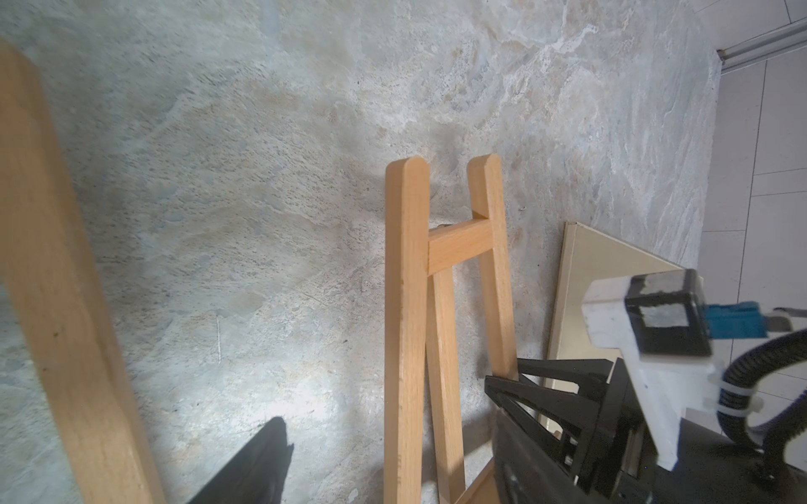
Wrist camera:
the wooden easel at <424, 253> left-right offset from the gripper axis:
right: 0.6 in
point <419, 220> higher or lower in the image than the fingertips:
higher
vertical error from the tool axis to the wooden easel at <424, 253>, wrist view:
up: 1.2 in
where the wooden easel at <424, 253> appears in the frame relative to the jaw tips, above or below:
above
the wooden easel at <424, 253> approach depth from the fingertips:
2.4 in
